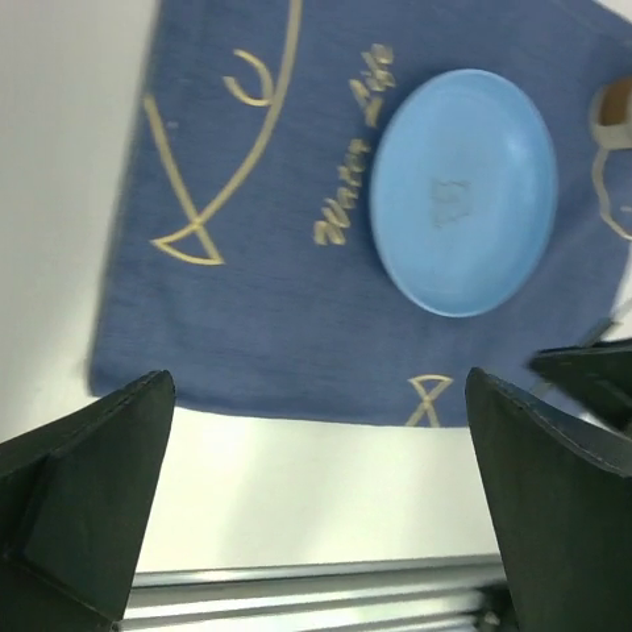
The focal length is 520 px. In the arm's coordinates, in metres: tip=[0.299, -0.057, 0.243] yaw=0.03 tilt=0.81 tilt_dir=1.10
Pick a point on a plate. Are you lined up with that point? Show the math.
Plate: at (464, 170)
Going straight down, the gripper lands at: (170, 290)
Error right in the image ≈ 0.251 m
Error up in the image ≈ 0.090 m
Image right, in the arm's axes = (cos(yaw), sin(yaw)) = (cos(0.03), sin(0.03)) = (1.000, 0.030)
Image up, in the arm's axes = (-sin(yaw), cos(yaw)) = (-0.030, 1.000)
Move = error right · image right + error up · image up = 0.251 · (1.000, 0.030) + 0.090 · (-0.030, 1.000) = (0.248, 0.098) m
Goal = tip + move = (0.299, -0.057) + (0.248, 0.098) = (0.547, 0.041) m
Distance to move = √(0.248² + 0.098²) = 0.267 m
Lined up (within 0.02 m)? 0.267 ≥ 0.02, so no
